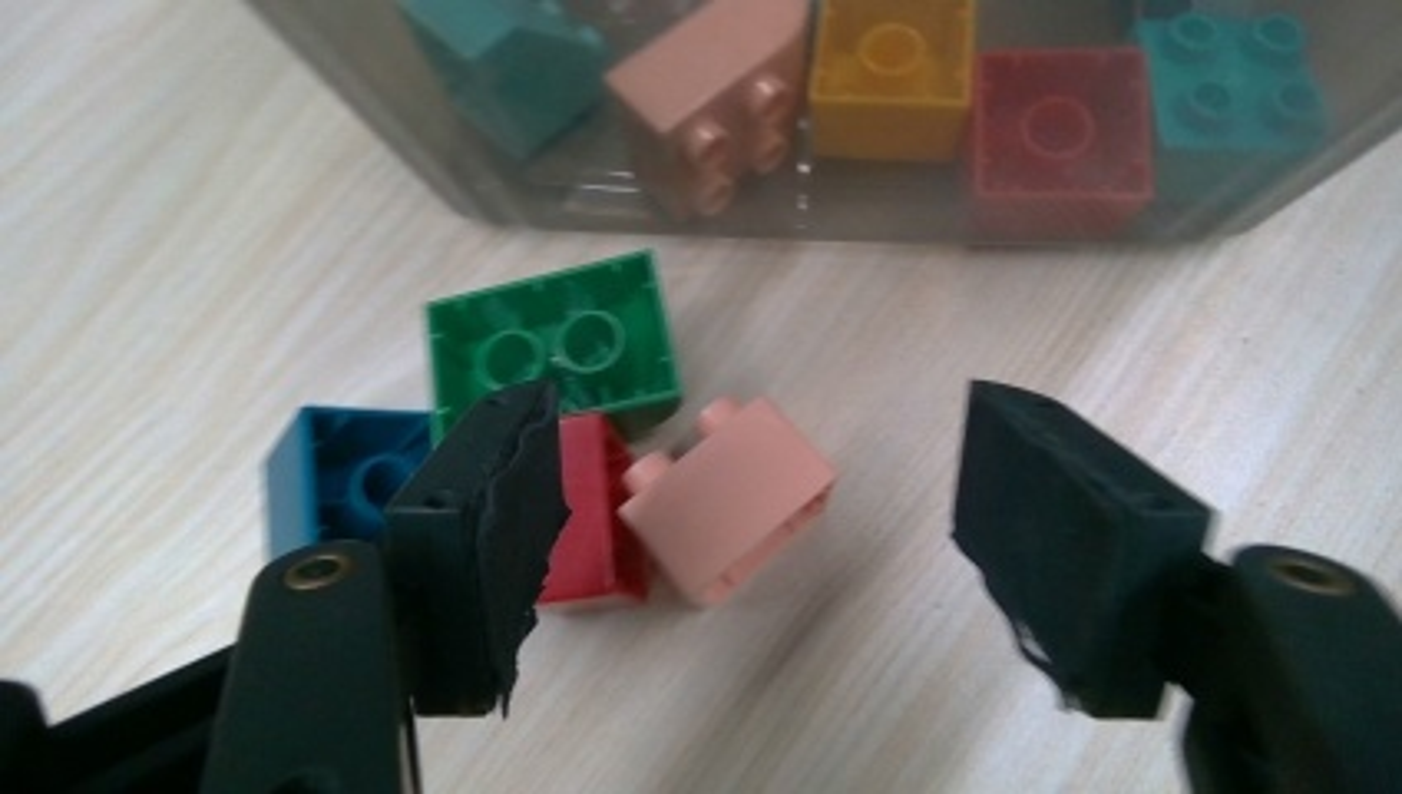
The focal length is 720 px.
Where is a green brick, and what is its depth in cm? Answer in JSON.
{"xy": [567, 325], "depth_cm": 14.2}
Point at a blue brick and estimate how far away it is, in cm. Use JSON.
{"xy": [348, 454], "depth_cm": 14.1}
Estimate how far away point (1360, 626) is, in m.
0.058
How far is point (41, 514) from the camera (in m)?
0.168
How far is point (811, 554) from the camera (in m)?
0.145
